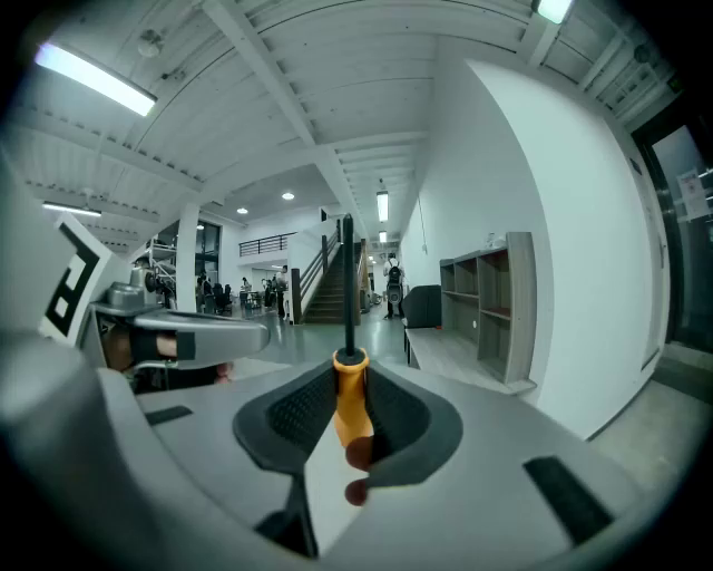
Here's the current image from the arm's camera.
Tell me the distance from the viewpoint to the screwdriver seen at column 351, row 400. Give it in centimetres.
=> ~9.8 centimetres
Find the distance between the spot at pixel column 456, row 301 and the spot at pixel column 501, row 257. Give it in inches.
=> ~27.1 inches
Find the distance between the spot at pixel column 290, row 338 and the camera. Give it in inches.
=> ~105.1 inches
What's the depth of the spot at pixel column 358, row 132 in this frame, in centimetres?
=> ~138.6 centimetres
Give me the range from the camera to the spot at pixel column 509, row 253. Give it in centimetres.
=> ~49.2 centimetres
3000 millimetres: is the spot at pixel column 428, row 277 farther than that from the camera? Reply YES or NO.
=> NO
